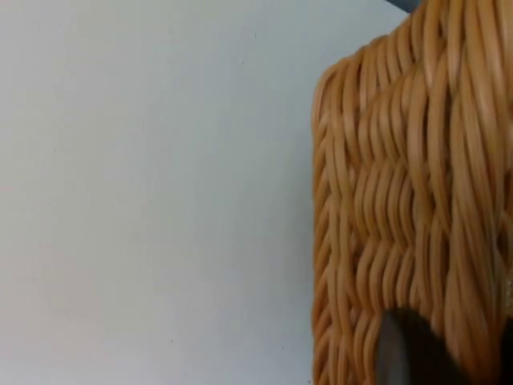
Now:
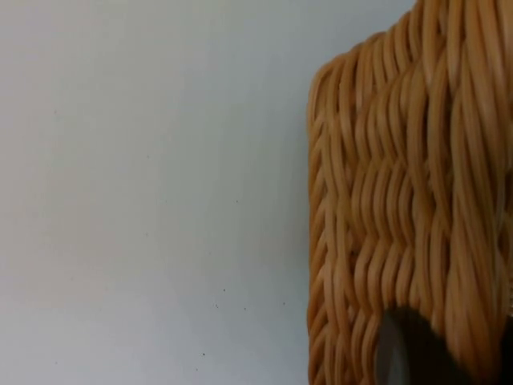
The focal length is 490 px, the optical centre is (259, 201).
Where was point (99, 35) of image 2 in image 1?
[17, 202]
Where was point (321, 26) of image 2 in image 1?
[253, 160]
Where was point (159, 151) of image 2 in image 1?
[87, 309]
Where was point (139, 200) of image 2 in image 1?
[65, 364]
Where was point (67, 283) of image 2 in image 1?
out of view
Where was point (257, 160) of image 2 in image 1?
[198, 300]
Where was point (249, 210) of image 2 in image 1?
[193, 354]
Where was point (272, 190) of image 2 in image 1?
[217, 328]
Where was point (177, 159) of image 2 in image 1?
[107, 313]
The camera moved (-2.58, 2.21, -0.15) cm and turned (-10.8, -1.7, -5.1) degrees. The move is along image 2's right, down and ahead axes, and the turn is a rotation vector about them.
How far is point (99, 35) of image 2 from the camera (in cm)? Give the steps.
In image 1: (17, 202)
Lens distortion: small
Without the rotation = (17, 202) rotated by (10.8, 1.7, 5.1) degrees = (35, 88)
Disparity in x = 35 - 99 = -64 px
Pixels from centre = 35 - 259 = -224 px
Depth = (focal length × move right - pixels from centre × move ahead) / disparity = (490 × (-2.58) - (-224) × (-0.15)) / (-64) = (-1264.2 - 33.6) / (-64) = -1297.8 / (-64) = 20.3 cm
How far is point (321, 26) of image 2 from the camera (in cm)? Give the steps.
In image 1: (253, 160)
Lens distortion: small
Without the rotation = (253, 160) rotated by (10.8, 1.7, 5.1) degrees = (276, 65)
Disparity in x = 276 - 321 = -45 px
Pixels from centre = 276 - 259 = 17 px
Depth = (focal length × move right - pixels from centre × move ahead) / disparity = (490 × (-2.58) - 17 × (-0.15)) / (-45) = (-1264.2 - (-2.55)) / (-45) = -1261.65 / (-45) = 28.0 cm
